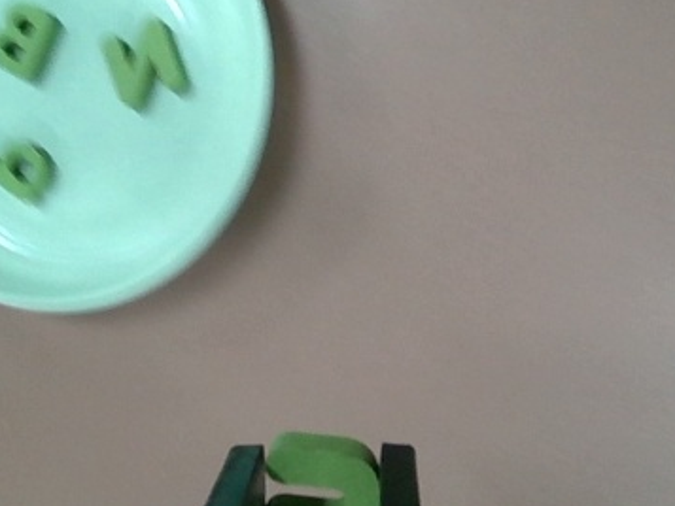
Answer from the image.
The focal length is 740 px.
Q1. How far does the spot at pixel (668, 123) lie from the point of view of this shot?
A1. 28.6 centimetres.

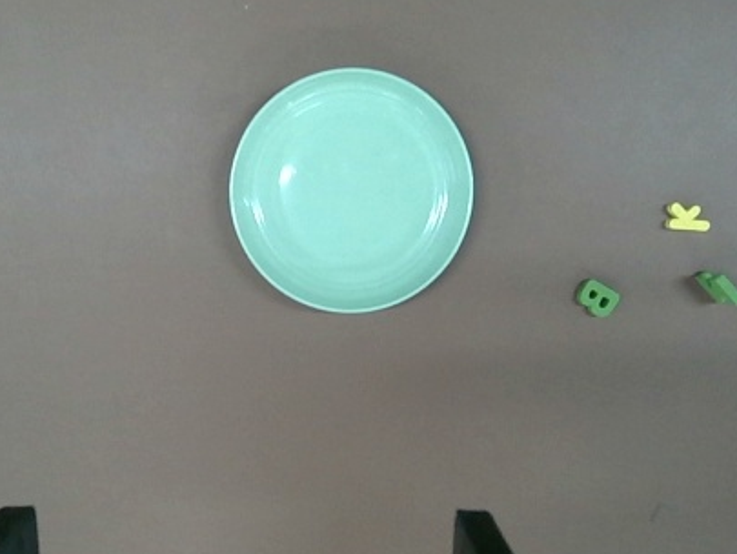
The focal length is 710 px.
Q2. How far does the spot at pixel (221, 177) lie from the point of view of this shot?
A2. 59.8 centimetres.

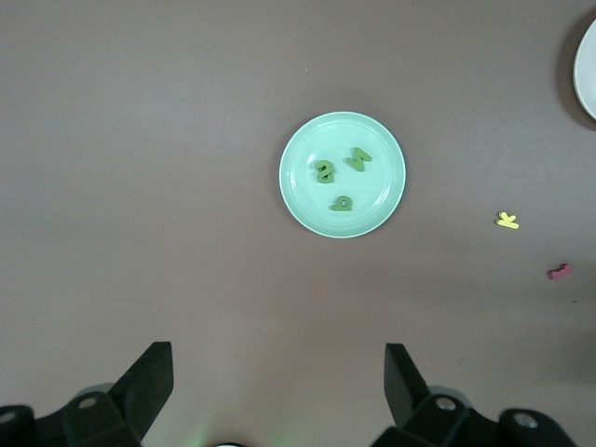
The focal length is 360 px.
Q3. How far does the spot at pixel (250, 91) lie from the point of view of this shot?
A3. 58.3 centimetres.

